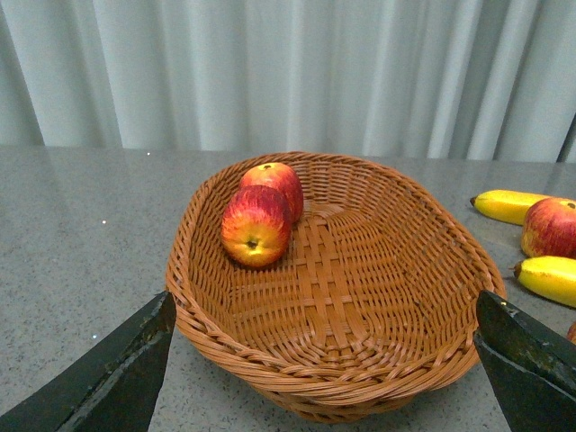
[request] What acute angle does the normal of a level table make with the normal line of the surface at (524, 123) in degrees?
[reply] 88
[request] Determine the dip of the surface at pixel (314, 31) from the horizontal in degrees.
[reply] 87
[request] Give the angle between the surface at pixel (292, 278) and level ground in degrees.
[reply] 1
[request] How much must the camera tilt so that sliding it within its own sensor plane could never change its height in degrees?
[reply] 62
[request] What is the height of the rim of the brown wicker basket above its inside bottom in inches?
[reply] 2.2
